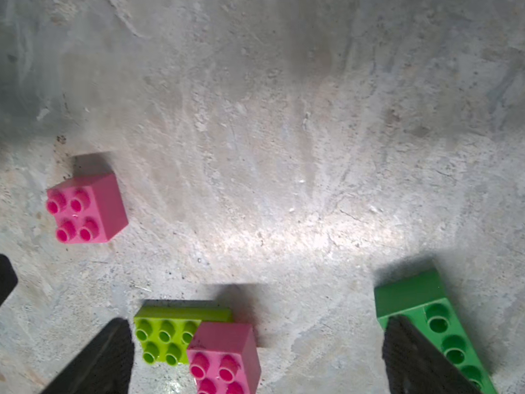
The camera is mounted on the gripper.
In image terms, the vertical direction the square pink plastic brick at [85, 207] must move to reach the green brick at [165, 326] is down.
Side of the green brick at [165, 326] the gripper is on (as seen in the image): right
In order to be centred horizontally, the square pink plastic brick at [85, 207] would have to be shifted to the right.
